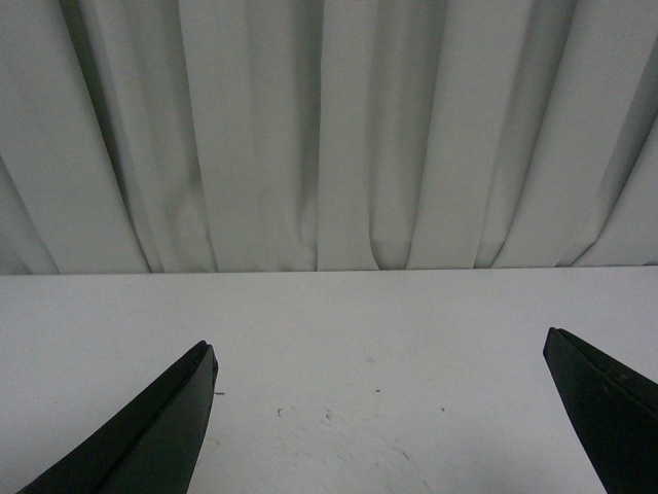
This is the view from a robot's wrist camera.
I'd like the distance from the camera to the spot at pixel column 44, row 156.
18.5 inches
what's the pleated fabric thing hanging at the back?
a grey curtain
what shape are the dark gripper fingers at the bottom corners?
they're wedge-like, narrowing to a blunt tip.
Depth to the grey curtain near column 339, row 134, please.
17.8 inches
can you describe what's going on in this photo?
two dark gripper fingers reach in from the bottom corners over a pale, mostly bare surface with a few small dark marks on it. behind it hangs a light grey curtain in soft vertical folds. the gripper isn't holding anything.
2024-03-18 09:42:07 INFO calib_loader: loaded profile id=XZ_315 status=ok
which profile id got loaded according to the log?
XZ_315
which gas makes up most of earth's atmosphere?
nitrogen
